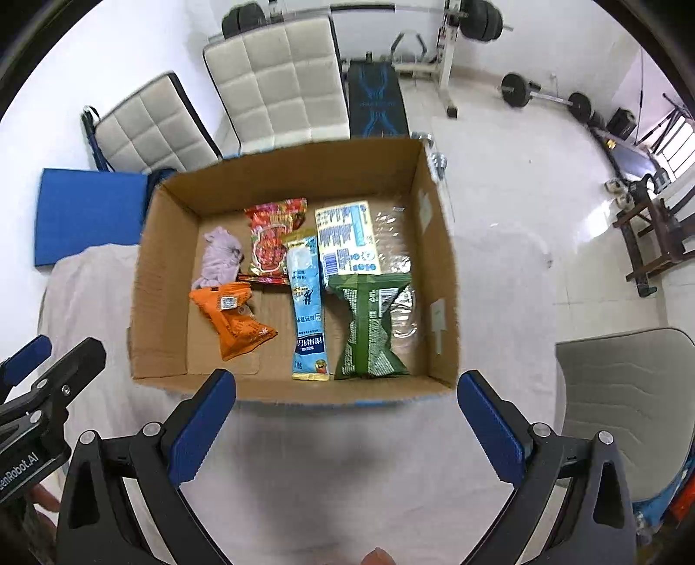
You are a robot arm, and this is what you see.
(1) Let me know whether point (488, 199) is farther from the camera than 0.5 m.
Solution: yes
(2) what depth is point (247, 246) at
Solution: Approximately 0.332 m.
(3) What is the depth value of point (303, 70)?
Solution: About 0.557 m from the camera.
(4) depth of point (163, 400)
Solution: 0.289 m, roughly.
